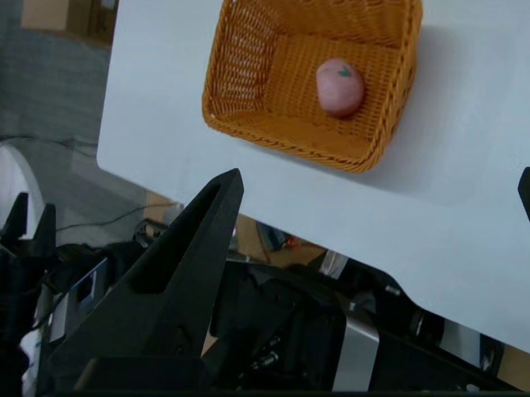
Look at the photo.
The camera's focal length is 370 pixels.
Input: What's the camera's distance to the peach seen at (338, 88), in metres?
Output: 0.399 m from the camera.
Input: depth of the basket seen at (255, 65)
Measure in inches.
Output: 18.4 in, roughly.
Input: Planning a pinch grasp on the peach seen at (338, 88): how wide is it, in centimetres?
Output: That'd be about 5.5 cm.
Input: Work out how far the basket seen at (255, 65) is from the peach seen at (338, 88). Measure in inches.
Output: The distance is about 5.3 in.
